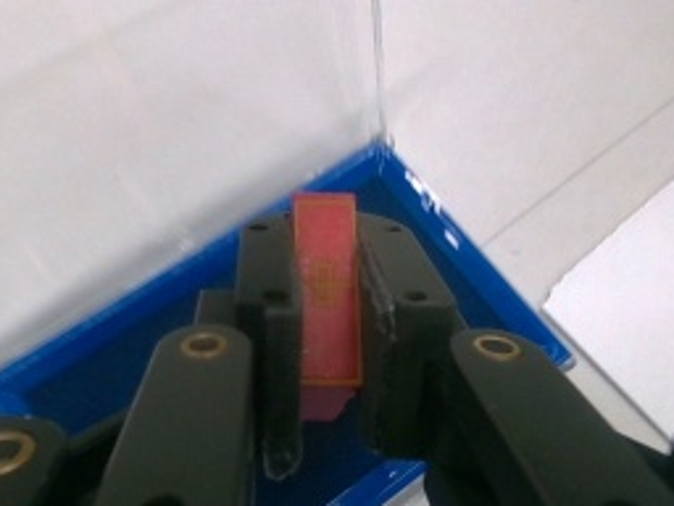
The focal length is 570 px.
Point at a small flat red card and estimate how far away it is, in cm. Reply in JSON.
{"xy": [327, 285], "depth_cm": 10.7}
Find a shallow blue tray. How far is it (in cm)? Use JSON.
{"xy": [117, 378], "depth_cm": 14.8}
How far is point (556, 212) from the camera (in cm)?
18.2
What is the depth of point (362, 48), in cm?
20.2
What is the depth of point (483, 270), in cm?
15.8
